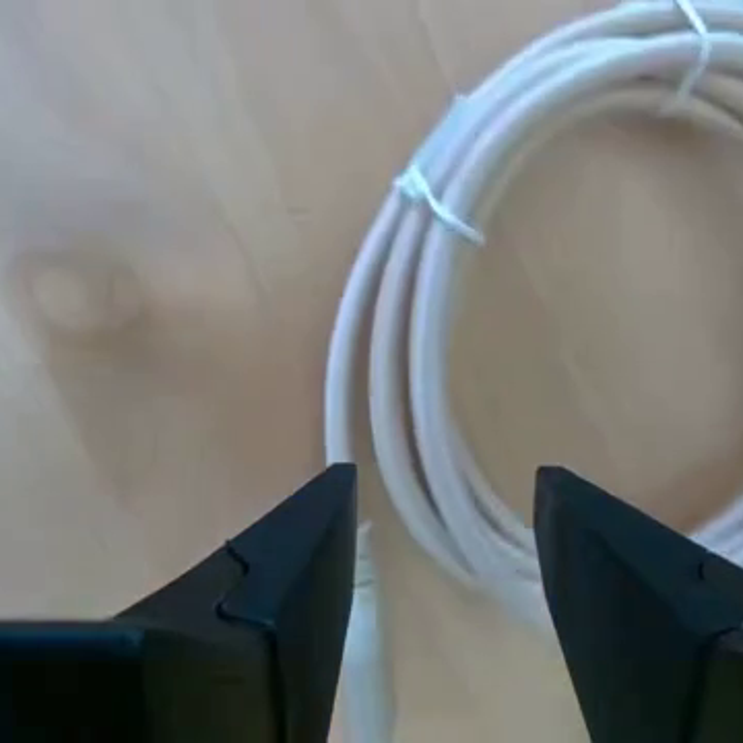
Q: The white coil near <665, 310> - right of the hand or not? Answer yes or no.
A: Yes.
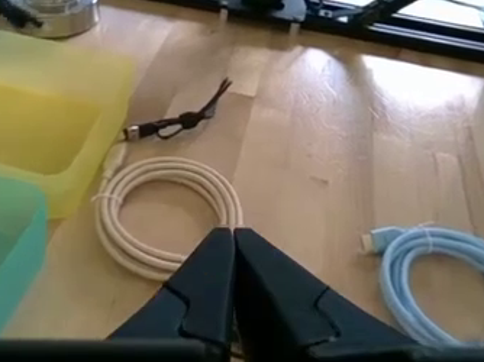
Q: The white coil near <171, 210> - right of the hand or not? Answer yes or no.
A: No.
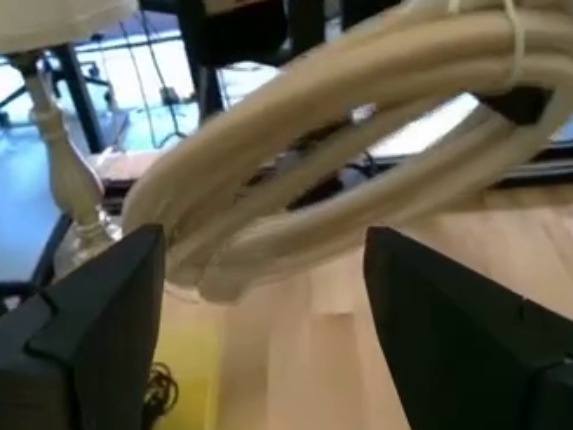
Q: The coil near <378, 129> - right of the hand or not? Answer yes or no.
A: Yes.
